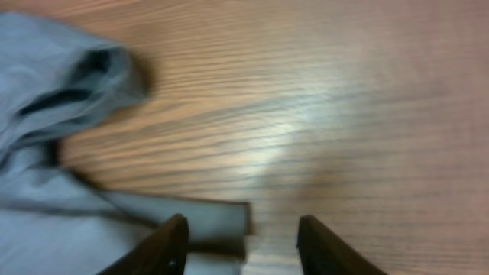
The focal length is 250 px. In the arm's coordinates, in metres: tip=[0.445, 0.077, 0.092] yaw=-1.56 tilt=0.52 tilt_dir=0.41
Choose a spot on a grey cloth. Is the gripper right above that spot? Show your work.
Grey cloth: pixel (73, 226)
Where the gripper would land: (270, 188)
Error right in the picture ~ -0.166 m
Error up in the picture ~ -0.038 m
Picture right, in the arm's axes = (cos(yaw), sin(yaw)) = (cos(-1.56), sin(-1.56)) = (0.011, -1.000)
Picture up, in the arm's axes = (-sin(yaw), cos(yaw)) = (1.000, 0.011)
Move = error right * picture right + error up * picture up = -0.166 * (0.011, -1.000) + (-0.038) * (1.000, 0.011) = (-0.040, 0.166) m
New position = tip + move = (0.445, 0.077) + (-0.040, 0.166) = (0.405, 0.243) m
Length of the move = sqrt((-0.040)**2 + 0.166**2) = 0.171 m
Lined up (within 0.02 m)? 0.171 >= 0.02, so no
